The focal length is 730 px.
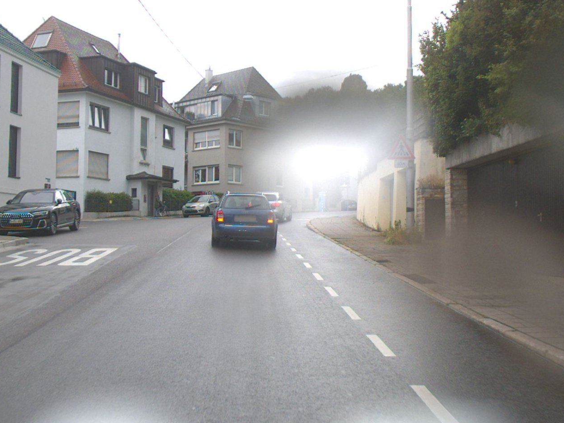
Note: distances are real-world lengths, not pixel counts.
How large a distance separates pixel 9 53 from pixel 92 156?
45.2 feet

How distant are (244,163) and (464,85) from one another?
4937 centimetres

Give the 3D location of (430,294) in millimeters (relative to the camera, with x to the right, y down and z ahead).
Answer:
(2254, 1201, 11160)

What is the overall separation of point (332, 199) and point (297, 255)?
182ft

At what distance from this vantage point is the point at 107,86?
4857 centimetres

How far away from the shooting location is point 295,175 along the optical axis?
7016 cm

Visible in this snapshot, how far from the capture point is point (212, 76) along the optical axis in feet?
243

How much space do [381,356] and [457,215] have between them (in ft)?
40.5

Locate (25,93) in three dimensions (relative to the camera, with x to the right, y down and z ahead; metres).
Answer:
(-12.44, -5.48, 34.62)

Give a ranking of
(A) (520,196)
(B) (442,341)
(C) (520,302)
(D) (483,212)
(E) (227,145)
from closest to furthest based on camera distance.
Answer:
(B) (442,341) < (C) (520,302) < (A) (520,196) < (D) (483,212) < (E) (227,145)

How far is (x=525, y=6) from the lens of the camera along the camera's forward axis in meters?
13.2

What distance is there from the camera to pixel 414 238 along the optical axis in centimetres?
2159

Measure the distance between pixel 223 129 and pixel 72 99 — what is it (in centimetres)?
1953

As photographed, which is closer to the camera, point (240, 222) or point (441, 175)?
point (240, 222)

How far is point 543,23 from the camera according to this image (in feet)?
42.4

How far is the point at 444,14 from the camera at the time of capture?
15521 millimetres

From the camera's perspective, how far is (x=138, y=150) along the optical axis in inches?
1997

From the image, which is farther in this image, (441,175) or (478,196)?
(441,175)

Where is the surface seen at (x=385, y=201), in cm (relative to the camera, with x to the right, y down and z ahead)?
(400, -37, 2845)

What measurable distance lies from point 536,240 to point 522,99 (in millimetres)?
3213

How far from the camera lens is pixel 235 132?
211 ft

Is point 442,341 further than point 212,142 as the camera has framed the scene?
No

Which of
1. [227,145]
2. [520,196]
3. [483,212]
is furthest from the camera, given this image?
[227,145]
